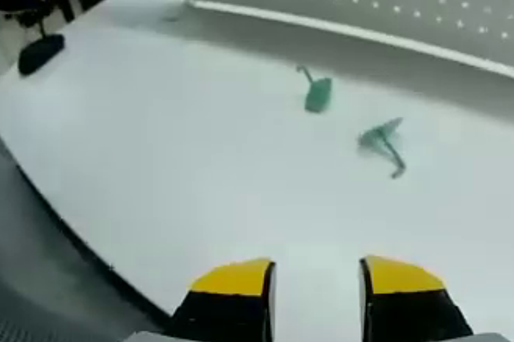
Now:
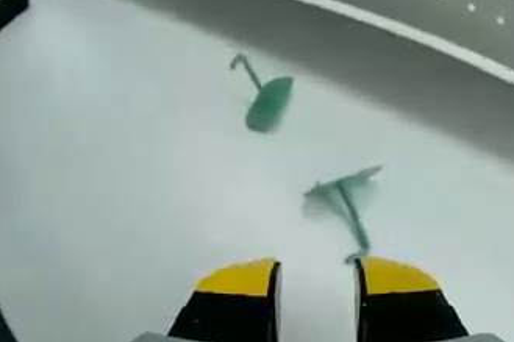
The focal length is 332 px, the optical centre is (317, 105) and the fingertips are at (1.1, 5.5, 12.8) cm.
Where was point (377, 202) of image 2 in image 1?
[407, 149]
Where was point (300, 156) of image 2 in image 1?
[349, 123]
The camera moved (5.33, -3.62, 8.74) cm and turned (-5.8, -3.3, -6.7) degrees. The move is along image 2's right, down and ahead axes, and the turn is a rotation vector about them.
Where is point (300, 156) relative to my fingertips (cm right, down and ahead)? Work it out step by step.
In image 1: (349, 123)
Lens distortion: small
With the camera's turn undone = (349, 123) rotated by (5.8, 3.3, 6.7) degrees = (368, 94)
Shift in x = 368 - 300 = 68 px
Pixels from centre = 368 - 317 = 51 px
Depth = (focal length * move right - pixels from centre * move ahead) / shift = (332 * 5.33 - 51 * 8.74) / 68 = (1769.56 - 445.74) / 68 = 1323.82 / 68 = 19.5 cm
Right of the camera = (x - centre x) * depth / focal length = (300 - 317) * 19.5 / 332 = -1.0 cm
Down from the camera = (y - centre y) * depth / focal length = (156 - 105) * 19.5 / 332 = 3.0 cm
From the fingertips = (right, down, depth) - fingertips = (-1.0, 3.0, 19.5) - (1.1, 5.5, 12.8) = (-2.1, -2.5, 6.7) cm
Would the fingertips close on that exact spot? no
